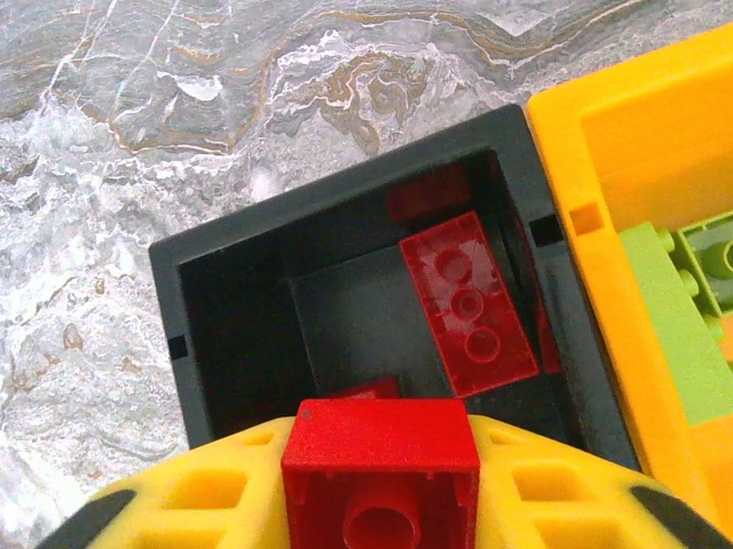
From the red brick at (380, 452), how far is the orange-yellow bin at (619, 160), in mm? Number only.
106
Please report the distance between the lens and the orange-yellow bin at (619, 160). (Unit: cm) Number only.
13
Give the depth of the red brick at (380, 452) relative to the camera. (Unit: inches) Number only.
3
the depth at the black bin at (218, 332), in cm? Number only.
15
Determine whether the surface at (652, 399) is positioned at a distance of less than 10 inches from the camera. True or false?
true
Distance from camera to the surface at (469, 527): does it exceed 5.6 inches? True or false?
false
